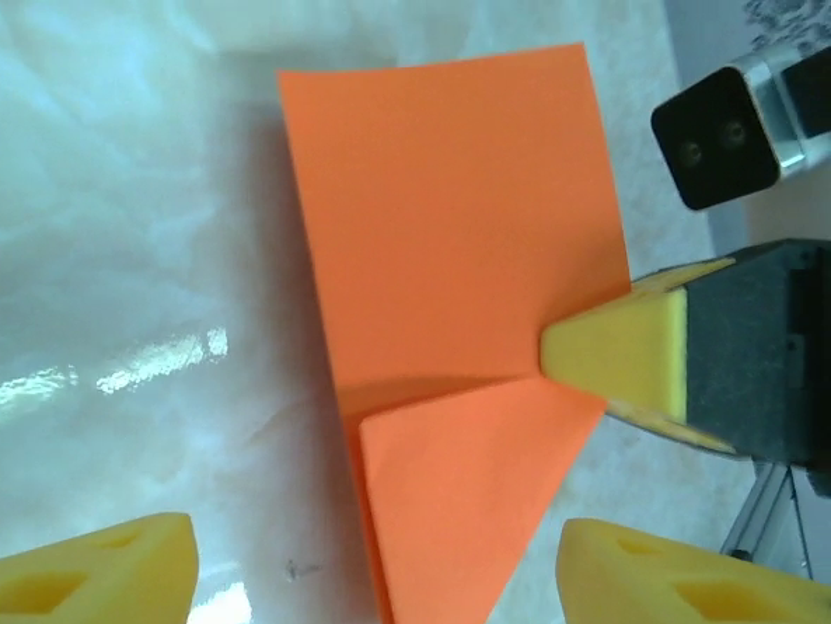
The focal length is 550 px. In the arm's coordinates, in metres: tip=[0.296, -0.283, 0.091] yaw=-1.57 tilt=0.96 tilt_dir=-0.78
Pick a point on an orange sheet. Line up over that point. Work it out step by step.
Orange sheet: at (456, 182)
Going straight down, the gripper lands at: (172, 501)
Error right in the picture ≈ 0.050 m
Error up in the picture ≈ 0.088 m
Picture right, in the arm's axes = (cos(yaw), sin(yaw)) = (cos(-1.57), sin(-1.57)) = (0.001, -1.000)
Picture up, in the arm's axes = (-sin(yaw), cos(yaw)) = (1.000, 0.001)
Move = error right × picture right + error up × picture up = 0.050 × (0.001, -1.000) + 0.088 × (1.000, 0.001) = (0.088, -0.050) m
Target = tip + move = (0.296, -0.283) + (0.088, -0.050) = (0.384, -0.333) m
Length of the move = √(0.088² + (-0.050)²) = 0.101 m
Lined up before the move (within 0.02 m)? 0.101 ≥ 0.02, so no
